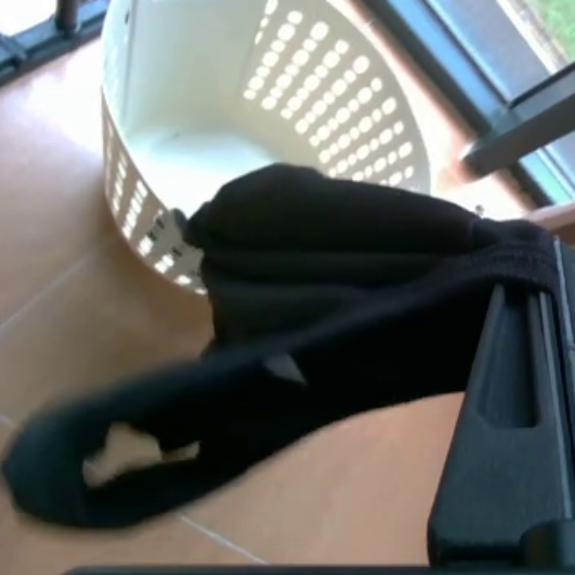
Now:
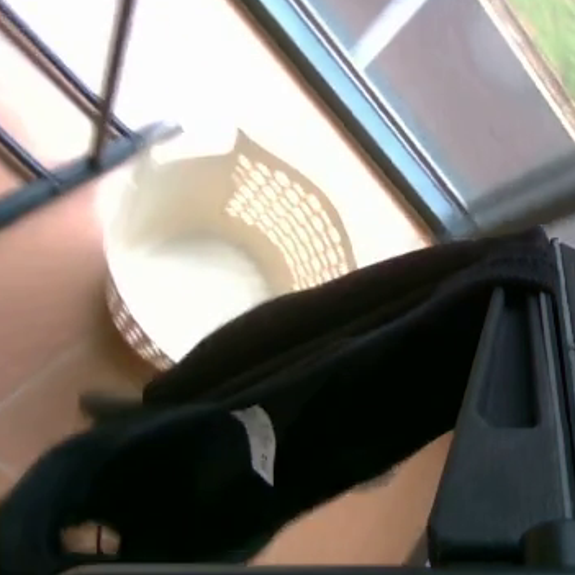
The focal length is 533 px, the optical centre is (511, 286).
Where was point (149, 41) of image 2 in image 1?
out of view
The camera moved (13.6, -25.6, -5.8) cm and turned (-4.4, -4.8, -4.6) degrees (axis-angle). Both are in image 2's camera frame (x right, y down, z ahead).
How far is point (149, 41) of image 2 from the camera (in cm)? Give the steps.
In image 1: out of view, so can't triangulate
Depth by eye ≈ 105.5 cm
